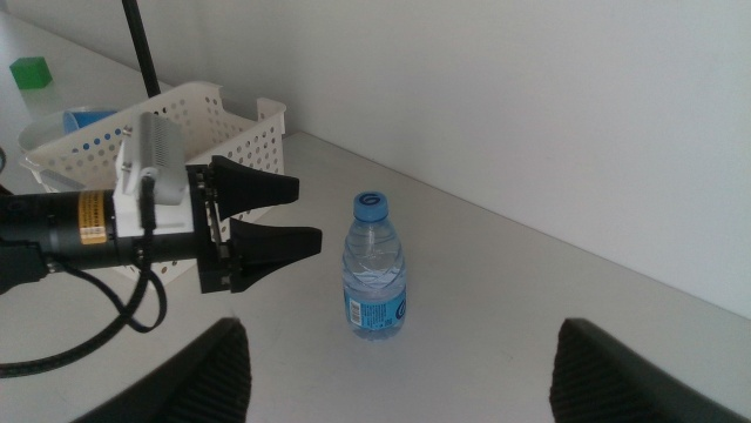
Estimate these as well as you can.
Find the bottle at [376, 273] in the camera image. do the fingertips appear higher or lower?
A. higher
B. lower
B
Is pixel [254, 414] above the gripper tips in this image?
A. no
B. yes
A
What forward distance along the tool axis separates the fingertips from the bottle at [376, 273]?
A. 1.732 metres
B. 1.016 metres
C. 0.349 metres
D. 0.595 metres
C
